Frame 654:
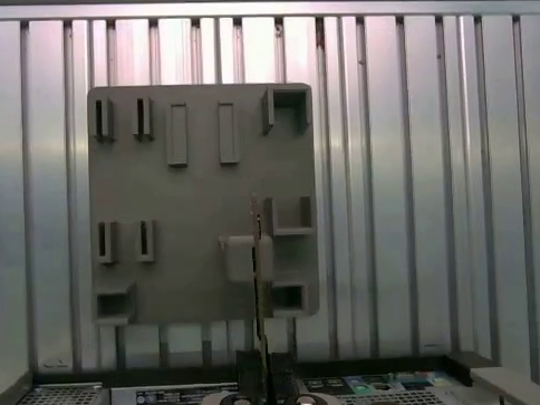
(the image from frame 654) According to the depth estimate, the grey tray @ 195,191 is 401 mm from the camera.
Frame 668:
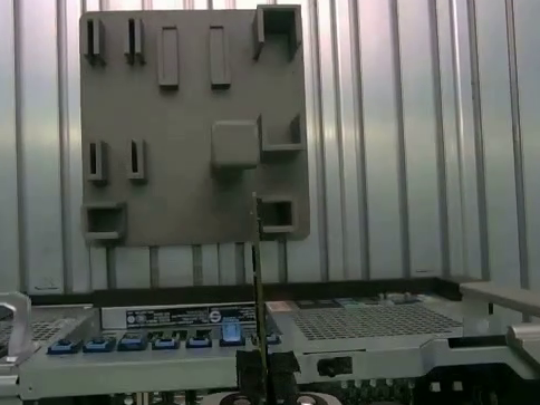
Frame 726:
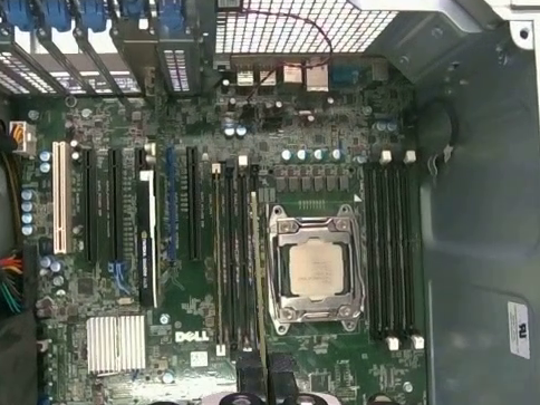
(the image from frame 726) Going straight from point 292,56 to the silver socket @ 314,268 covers 165 mm.
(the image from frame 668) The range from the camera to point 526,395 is 336 mm.
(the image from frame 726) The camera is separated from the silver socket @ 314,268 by 356 mm.
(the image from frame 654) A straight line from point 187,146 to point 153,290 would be 134 mm long.
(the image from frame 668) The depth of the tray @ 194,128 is 403 mm.
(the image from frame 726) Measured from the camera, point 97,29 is 238 mm away.
